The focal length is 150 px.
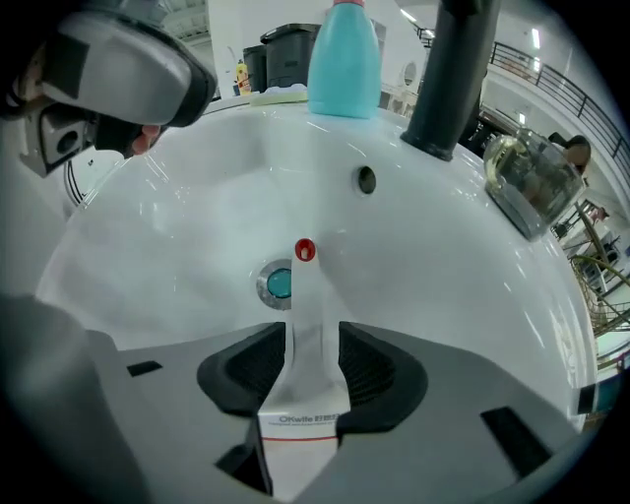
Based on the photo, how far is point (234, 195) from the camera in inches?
8.72

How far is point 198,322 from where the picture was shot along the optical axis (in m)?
0.136

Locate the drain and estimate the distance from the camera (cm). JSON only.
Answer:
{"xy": [279, 283], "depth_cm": 16.2}

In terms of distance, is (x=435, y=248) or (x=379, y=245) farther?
(x=379, y=245)

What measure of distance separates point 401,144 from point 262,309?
20.0 cm

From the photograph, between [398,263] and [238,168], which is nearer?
[398,263]

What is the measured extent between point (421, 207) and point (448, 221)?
0.054ft

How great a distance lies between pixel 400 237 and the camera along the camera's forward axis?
0.279ft

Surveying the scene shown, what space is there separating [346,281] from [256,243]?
121 millimetres

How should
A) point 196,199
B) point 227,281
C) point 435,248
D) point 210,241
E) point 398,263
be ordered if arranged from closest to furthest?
point 435,248
point 398,263
point 227,281
point 210,241
point 196,199

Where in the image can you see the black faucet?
[448, 69]

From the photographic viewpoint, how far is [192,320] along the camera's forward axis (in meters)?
0.136

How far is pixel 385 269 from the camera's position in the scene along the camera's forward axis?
9.9 centimetres

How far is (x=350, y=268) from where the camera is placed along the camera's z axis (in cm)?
12.9

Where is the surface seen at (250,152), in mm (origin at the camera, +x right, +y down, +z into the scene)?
(-114, -177, 230)

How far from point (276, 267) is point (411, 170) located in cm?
15.7

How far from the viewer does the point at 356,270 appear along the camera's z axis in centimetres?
12.3

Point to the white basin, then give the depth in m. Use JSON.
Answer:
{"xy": [187, 198], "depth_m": 0.211}

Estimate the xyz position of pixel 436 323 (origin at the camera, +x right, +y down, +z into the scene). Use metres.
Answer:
(0.076, 0.046, 0.071)

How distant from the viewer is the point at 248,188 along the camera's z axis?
0.229 metres
